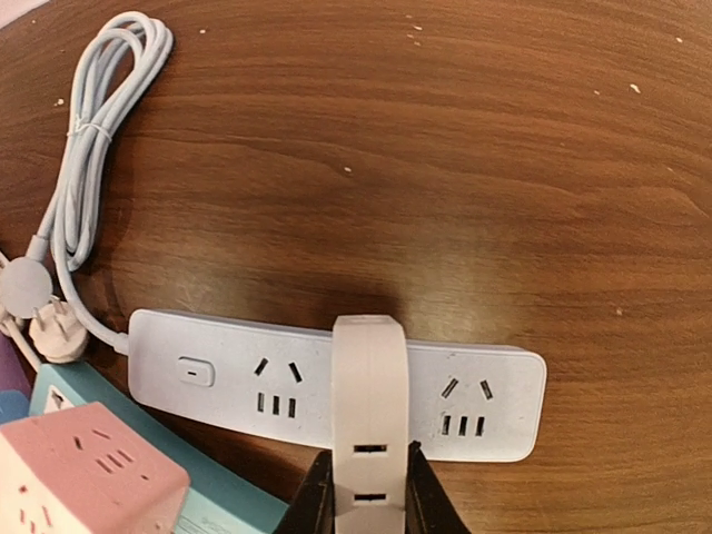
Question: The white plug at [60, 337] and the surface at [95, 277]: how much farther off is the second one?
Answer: About 3.4 cm

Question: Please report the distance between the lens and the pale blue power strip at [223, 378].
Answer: About 13.5 cm

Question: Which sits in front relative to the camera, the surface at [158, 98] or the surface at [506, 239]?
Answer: The surface at [506, 239]

